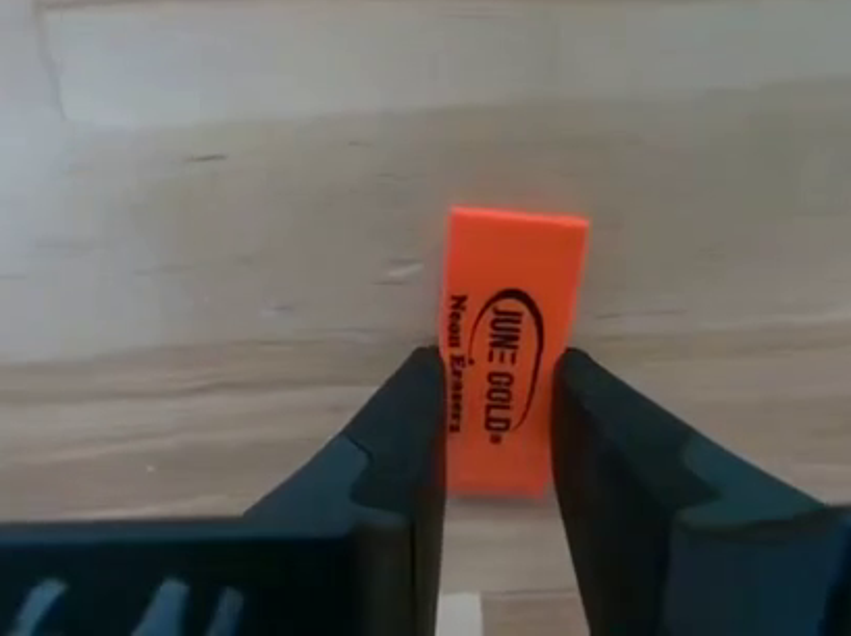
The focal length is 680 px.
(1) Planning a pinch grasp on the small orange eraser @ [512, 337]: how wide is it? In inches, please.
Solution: 0.7 inches.
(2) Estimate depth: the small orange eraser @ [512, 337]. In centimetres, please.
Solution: 9.9 centimetres.
